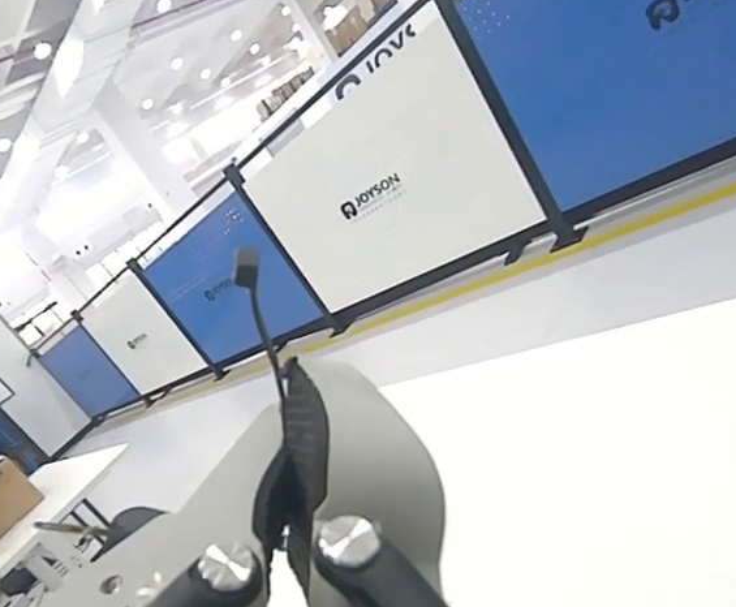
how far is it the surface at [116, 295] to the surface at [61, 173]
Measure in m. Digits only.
1.92
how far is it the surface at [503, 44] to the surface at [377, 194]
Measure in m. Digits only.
0.81
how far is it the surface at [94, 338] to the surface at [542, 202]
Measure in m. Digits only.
3.85
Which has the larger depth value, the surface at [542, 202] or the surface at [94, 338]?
surface at [94, 338]
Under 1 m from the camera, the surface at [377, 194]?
No
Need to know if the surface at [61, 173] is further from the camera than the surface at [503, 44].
Yes
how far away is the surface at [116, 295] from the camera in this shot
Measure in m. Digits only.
4.41
